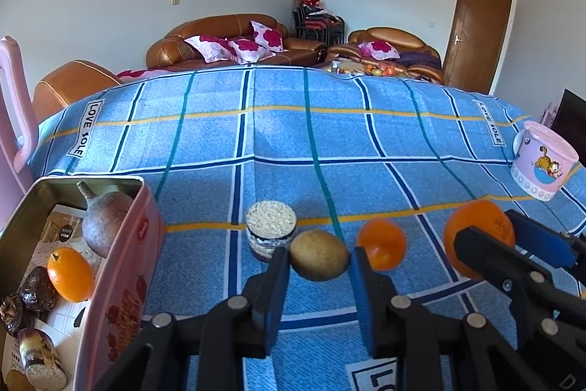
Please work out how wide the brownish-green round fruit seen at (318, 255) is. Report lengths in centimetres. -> 2.8 cm
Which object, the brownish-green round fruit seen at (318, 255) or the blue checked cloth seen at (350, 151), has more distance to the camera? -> the blue checked cloth
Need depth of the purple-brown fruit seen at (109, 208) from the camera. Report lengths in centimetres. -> 12.3 cm
